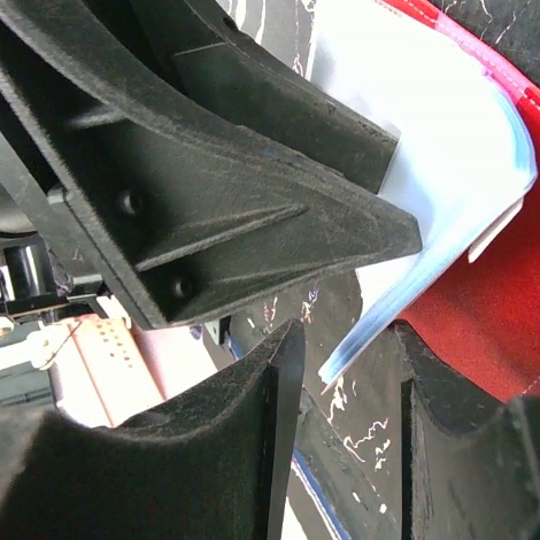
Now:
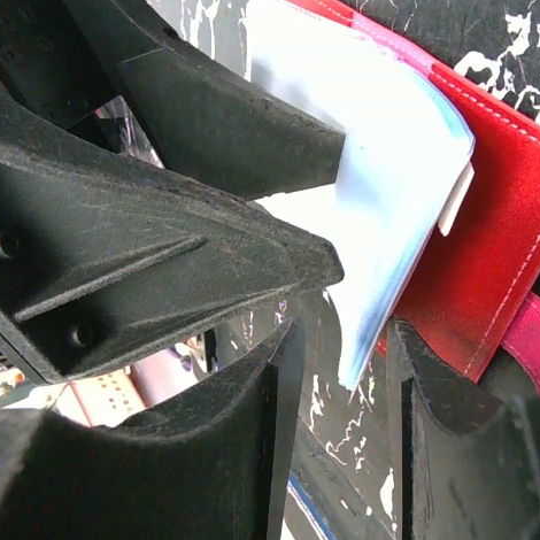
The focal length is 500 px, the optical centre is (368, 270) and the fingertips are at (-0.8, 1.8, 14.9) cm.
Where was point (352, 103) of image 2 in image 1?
[425, 112]
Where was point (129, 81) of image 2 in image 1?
[184, 73]
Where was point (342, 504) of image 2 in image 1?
[354, 497]
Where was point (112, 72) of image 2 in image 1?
[165, 63]
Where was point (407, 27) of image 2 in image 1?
[500, 39]
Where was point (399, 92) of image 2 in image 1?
[475, 109]
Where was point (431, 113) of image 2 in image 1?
[503, 136]
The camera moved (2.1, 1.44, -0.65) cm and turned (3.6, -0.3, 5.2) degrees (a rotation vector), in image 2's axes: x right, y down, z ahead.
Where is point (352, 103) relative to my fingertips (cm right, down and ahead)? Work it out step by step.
In image 1: (425, 112)
Lens distortion: small
With the camera's turn undone = (425, 112) rotated by (-3.6, 0.3, -5.2) degrees = (414, 141)
Parallax in x = 414 - 352 = 62 px
Pixels from centre = 414 - 368 = 46 px
Depth = (focal length * move right - pixels from centre * move ahead) / parallax = (500 * 2.1 - 46 * (-0.65)) / 62 = (1050 - (-29.9)) / 62 = 1079.9 / 62 = 17.4 cm
Right of the camera = (x - centre x) * depth / focal length = (352 - 368) * 17.4 / 500 = -0.6 cm
Down from the camera = (y - centre y) * depth / focal length = (103 - 270) * 17.4 / 500 = -5.8 cm
Offset = (right, down, depth) - fingertips = (-0.6, -5.8, 17.4) - (-0.8, 1.8, 14.9) = (0.2, -7.6, 2.5) cm
Between the fingers? no
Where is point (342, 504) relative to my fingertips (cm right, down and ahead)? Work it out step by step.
In image 1: (354, 497)
Lens distortion: small
With the camera's turn undone = (354, 497) rotated by (-3.6, 0.3, -5.2) degrees = (379, 536)
Parallax in x = 379 - 342 = 37 px
Pixels from centre = 379 - 368 = 11 px
Depth = (focal length * move right - pixels from centre * move ahead) / parallax = (500 * 2.1 - 11 * (-0.65)) / 37 = (1050 - (-7.15)) / 37 = 1057.15 / 37 = 28.6 cm
Right of the camera = (x - centre x) * depth / focal length = (342 - 368) * 28.6 / 500 = -1.5 cm
Down from the camera = (y - centre y) * depth / focal length = (504 - 270) * 28.6 / 500 = 13.4 cm
Offset = (right, down, depth) - fingertips = (-1.5, 13.4, 28.6) - (-0.8, 1.8, 14.9) = (-0.7, 11.6, 13.7) cm
Between the fingers? no
